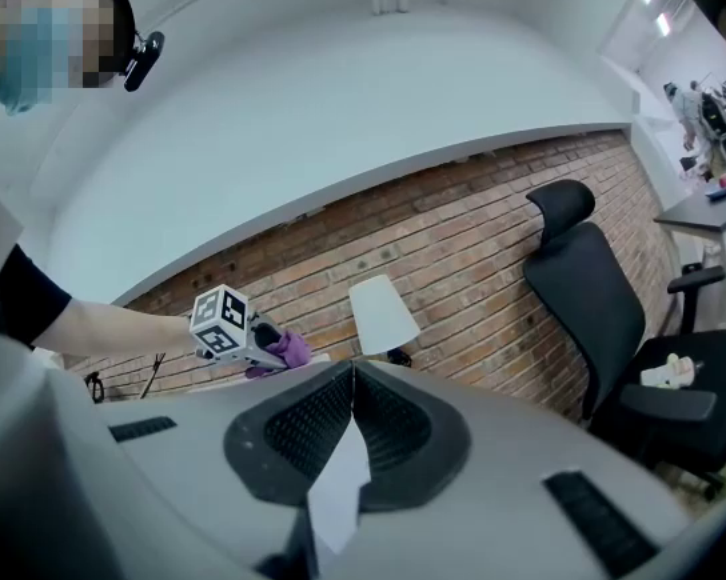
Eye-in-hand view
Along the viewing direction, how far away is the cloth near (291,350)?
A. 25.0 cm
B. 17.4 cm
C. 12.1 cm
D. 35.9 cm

D

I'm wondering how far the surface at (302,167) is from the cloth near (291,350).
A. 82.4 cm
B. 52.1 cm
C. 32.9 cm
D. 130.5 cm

B

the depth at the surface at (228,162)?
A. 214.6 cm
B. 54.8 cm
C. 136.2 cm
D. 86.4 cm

B

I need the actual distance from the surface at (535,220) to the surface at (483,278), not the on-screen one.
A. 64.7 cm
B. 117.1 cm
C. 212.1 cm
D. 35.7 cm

D

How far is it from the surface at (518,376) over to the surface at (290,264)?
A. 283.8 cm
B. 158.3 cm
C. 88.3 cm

C

